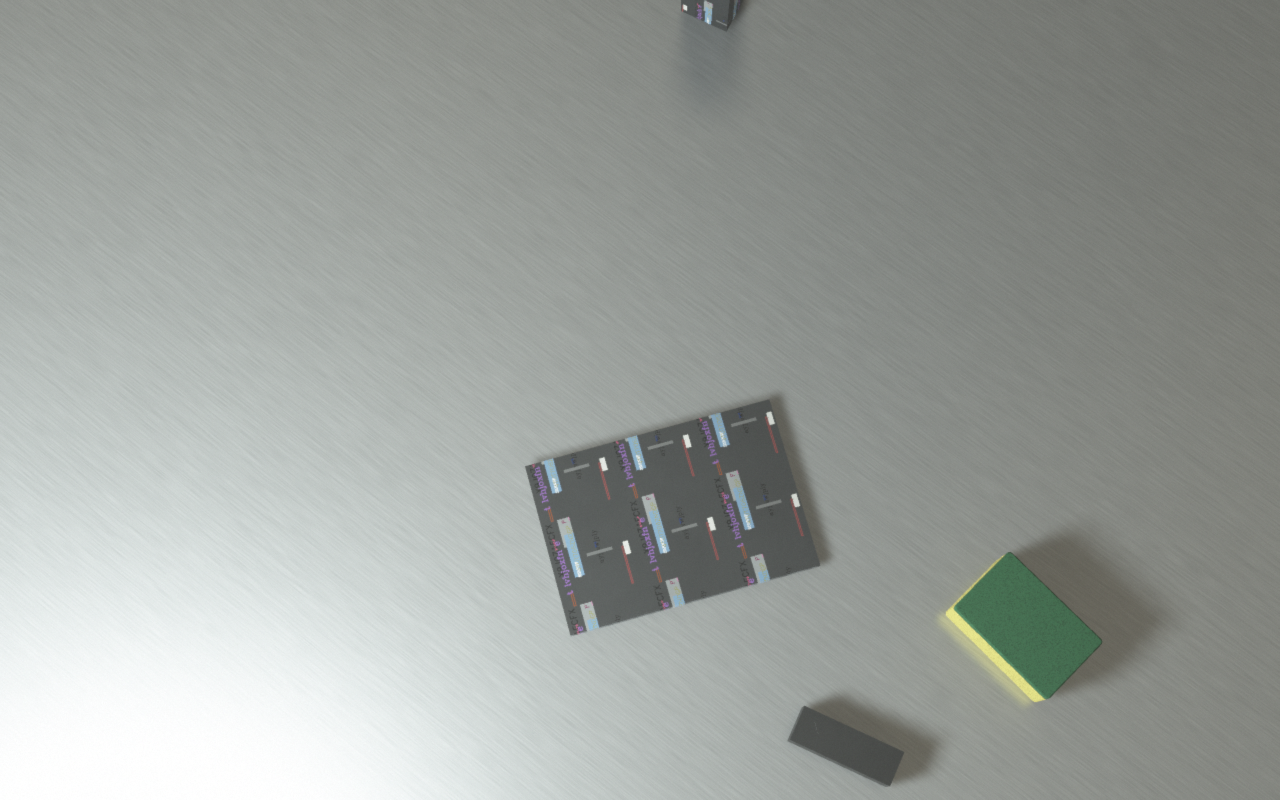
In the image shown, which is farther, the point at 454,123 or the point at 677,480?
the point at 454,123

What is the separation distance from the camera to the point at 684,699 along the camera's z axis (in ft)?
4.080

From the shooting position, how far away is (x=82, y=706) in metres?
1.245

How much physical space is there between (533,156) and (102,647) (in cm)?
51.1

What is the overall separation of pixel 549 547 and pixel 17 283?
480mm

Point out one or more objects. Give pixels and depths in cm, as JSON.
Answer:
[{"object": "sponge", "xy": [1024, 628], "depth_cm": 121.4}, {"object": "block", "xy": [845, 746], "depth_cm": 121.0}]

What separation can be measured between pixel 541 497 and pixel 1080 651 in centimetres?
41.7

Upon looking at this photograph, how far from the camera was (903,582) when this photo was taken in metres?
1.263

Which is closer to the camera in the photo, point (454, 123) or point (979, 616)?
point (979, 616)

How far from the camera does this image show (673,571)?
125.7 cm

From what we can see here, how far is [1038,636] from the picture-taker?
3.979 feet

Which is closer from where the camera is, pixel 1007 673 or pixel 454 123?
pixel 1007 673

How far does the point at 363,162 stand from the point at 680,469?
1.192ft

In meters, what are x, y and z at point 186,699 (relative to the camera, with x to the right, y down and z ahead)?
(-0.341, 0.225, 1.246)

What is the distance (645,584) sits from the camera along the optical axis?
1255mm

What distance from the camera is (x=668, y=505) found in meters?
1.270

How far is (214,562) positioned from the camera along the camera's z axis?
1.270 meters

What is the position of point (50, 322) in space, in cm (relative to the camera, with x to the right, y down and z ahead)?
(-46.9, -6.2, 131.7)
